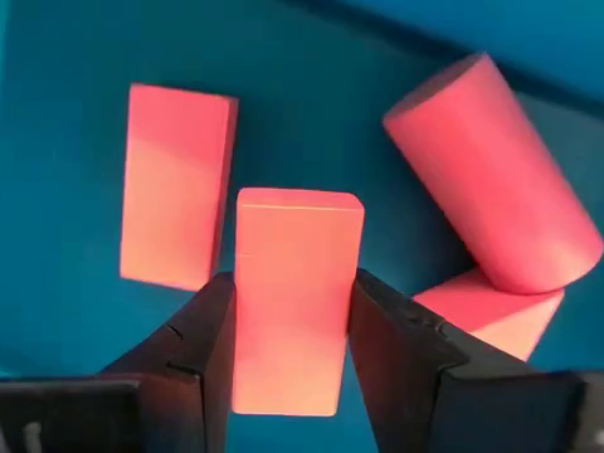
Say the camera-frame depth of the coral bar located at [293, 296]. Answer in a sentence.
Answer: The distance from the camera to the coral bar located at [293, 296] is 9.5 centimetres.
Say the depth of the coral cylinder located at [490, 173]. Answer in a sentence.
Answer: The distance from the camera to the coral cylinder located at [490, 173] is 11.7 centimetres.
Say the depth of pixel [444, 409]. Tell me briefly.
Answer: The distance from the camera to pixel [444, 409] is 6.3 centimetres.
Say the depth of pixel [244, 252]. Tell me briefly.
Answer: The distance from the camera to pixel [244, 252] is 9.0 centimetres.
